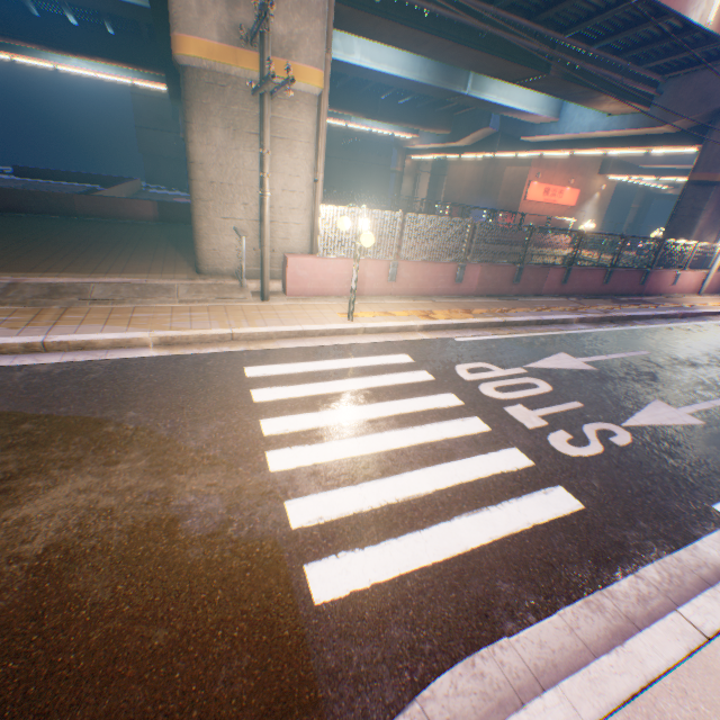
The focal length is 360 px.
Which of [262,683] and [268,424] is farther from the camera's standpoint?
[268,424]

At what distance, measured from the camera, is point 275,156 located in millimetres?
8961

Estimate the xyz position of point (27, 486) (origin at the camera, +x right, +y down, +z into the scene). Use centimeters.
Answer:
(-321, 122, 348)

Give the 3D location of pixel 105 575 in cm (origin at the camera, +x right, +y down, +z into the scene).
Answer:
(-200, 169, 283)

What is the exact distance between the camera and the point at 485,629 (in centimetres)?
279

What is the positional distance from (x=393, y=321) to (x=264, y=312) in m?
2.94

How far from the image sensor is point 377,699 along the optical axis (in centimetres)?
233

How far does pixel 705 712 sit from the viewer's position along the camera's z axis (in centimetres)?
229

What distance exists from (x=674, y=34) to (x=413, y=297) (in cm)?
1561

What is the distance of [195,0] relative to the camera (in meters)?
7.18

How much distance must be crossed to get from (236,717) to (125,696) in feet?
2.29

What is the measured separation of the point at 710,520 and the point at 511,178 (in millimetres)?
36796

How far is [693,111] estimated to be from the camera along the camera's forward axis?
16.5 metres

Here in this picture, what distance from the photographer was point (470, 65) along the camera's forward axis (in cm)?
1516

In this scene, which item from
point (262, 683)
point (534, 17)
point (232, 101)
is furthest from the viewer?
point (534, 17)

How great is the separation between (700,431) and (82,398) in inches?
369

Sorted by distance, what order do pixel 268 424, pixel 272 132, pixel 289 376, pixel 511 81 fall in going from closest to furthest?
pixel 268 424 → pixel 289 376 → pixel 272 132 → pixel 511 81

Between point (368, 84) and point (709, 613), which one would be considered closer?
point (709, 613)

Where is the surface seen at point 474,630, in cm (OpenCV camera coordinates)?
(88, 208, 277)

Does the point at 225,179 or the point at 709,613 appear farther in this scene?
the point at 225,179

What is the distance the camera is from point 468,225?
1030 cm

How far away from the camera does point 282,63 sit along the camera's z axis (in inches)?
321

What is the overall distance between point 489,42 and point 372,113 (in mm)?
16844
